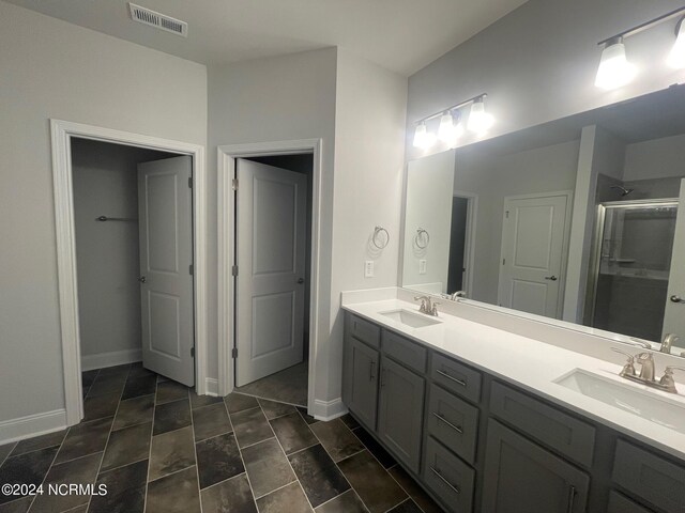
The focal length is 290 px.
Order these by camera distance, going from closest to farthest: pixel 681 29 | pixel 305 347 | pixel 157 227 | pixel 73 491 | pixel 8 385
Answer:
pixel 681 29 < pixel 73 491 < pixel 8 385 < pixel 157 227 < pixel 305 347

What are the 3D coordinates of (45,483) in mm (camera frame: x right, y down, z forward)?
(-1598, 1224, 1535)

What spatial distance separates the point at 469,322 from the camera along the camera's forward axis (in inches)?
72.9

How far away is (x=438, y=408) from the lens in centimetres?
138

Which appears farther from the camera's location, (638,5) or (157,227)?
(157,227)

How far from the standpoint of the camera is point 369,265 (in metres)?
2.25

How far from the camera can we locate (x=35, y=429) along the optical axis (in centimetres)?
188

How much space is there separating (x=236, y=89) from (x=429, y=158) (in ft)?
5.23

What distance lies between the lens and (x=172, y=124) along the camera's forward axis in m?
2.18

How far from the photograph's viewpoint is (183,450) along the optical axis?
1.79 m

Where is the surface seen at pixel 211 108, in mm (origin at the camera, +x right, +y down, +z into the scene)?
(-1046, -1182, 2275)

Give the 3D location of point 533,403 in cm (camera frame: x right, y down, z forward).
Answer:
(68, 52, 102)

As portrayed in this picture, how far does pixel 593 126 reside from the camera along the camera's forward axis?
1.36 metres

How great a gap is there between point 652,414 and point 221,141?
2.80 m

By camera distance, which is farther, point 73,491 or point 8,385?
point 8,385

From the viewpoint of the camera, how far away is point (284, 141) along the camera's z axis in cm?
211

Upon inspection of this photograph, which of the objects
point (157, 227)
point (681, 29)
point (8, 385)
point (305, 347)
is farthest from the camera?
point (305, 347)

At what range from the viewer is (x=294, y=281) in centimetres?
289

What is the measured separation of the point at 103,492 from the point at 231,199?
1914 mm

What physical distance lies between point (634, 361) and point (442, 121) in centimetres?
167

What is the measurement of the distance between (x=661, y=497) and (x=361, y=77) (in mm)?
2466

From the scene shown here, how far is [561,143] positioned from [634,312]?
88 centimetres
